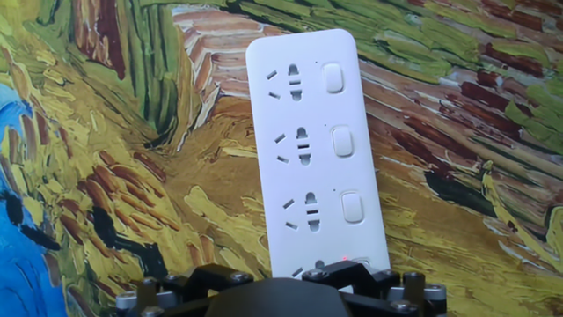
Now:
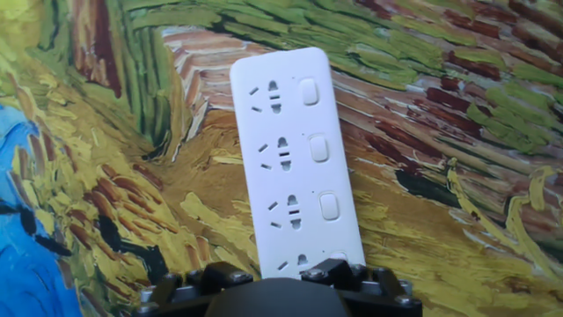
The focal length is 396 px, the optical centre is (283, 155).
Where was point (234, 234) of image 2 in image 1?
[242, 235]
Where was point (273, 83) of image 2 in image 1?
[293, 67]
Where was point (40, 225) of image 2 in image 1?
[27, 215]
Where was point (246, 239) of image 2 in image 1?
[256, 240]
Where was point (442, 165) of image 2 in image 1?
[476, 169]
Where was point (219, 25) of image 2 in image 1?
[235, 4]
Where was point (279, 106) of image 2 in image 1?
[299, 92]
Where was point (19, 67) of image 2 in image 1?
[15, 42]
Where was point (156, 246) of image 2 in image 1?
[154, 244]
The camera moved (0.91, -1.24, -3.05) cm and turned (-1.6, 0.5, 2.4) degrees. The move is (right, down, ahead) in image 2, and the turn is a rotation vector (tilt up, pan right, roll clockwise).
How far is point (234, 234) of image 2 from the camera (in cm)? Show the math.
Match in image 1: (242, 235)
Lens distortion: small
With the camera's turn undone = (242, 235) rotated by (1.6, -0.5, -2.4) degrees = (242, 225)
Parallax in y = 225 - 234 = -9 px, too small to triangulate
Depth by eye ≈ 30.2 cm
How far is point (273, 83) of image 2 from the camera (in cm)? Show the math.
Match in image 1: (293, 67)
Lens distortion: small
With the camera's turn undone = (293, 67) rotated by (1.6, -0.5, -2.4) degrees = (286, 55)
Parallax in y = 55 - 83 = -28 px
Pixels from centre = 55 - 155 = -100 px
Depth = (focal length · move down - pixels from centre · move ahead) / parallax = (396 · (-1.24) - (-100) · (-3.05)) / (-28) = (-491.04 - 305) / (-28) = -796.04 / (-28) = 28.4 cm
